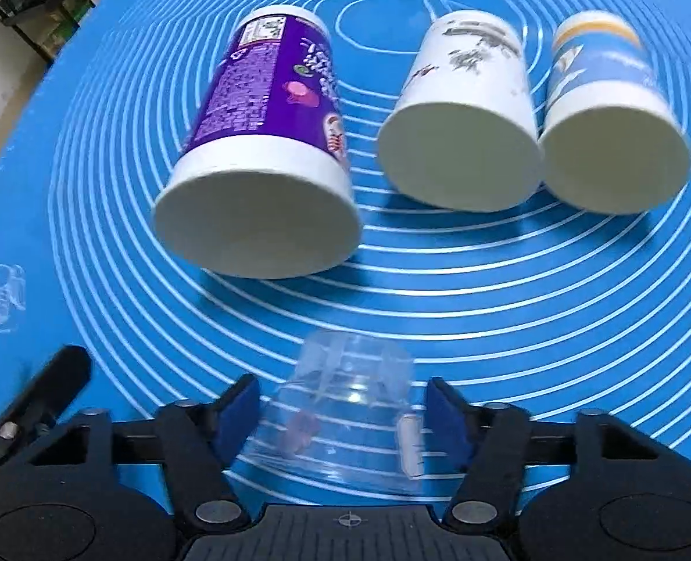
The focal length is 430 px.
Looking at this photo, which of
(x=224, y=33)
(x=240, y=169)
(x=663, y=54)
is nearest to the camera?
(x=240, y=169)

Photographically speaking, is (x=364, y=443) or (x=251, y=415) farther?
(x=364, y=443)

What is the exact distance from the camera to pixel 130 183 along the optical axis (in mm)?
236

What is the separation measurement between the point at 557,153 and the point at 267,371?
0.153 metres

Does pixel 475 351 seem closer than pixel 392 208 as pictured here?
Yes

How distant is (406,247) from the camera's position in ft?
0.627

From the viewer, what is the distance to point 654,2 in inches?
8.18

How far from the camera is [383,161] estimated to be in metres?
0.171

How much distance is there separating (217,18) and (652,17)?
0.316 m

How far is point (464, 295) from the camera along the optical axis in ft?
0.591

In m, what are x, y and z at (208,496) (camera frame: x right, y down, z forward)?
(-0.022, 0.035, 0.062)

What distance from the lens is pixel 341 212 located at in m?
0.147

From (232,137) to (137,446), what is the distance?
0.098m

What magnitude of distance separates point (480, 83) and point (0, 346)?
319 mm

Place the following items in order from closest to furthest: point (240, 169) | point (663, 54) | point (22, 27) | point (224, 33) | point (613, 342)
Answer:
1. point (240, 169)
2. point (613, 342)
3. point (663, 54)
4. point (224, 33)
5. point (22, 27)

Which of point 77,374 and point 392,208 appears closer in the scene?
point 77,374

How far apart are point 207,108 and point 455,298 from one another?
0.127 m

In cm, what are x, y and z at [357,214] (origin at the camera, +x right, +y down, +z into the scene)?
(0.4, -2.3, 14.9)

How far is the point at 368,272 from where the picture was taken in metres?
0.191

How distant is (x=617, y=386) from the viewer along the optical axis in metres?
0.155

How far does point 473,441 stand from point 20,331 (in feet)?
0.910

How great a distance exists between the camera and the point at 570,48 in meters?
0.153

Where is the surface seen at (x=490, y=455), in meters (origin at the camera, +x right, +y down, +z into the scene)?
(0.027, 0.033, 0.075)
